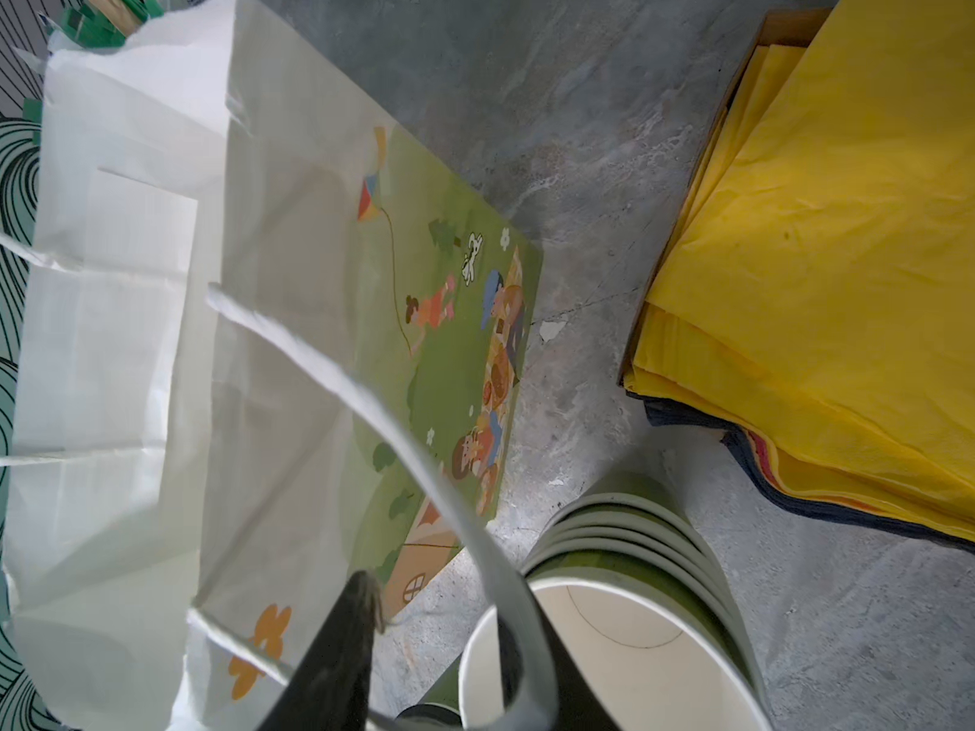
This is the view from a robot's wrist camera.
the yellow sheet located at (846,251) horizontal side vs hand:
Right
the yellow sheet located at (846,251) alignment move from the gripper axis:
Right by 21.7 cm, up by 4.0 cm
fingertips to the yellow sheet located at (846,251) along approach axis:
15.5 cm
